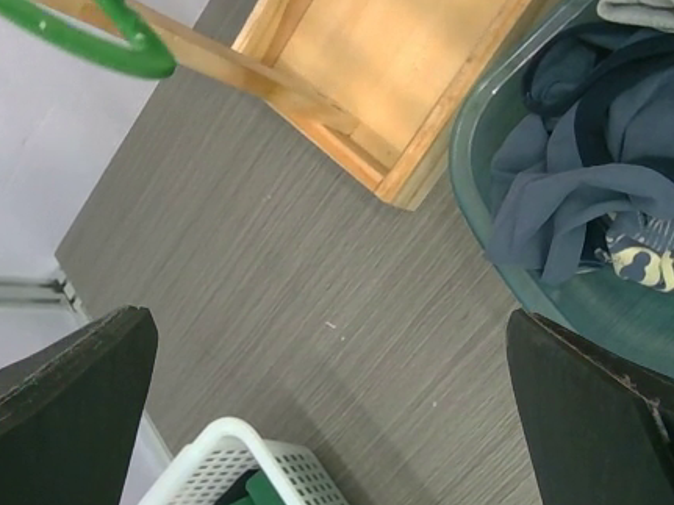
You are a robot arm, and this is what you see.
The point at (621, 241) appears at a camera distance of 35.8 cm.
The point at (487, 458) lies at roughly 47.7 cm from the camera.
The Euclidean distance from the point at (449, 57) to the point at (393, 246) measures 16.7 cm.
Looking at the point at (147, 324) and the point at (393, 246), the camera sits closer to the point at (147, 324).
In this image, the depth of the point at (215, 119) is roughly 66.5 cm.
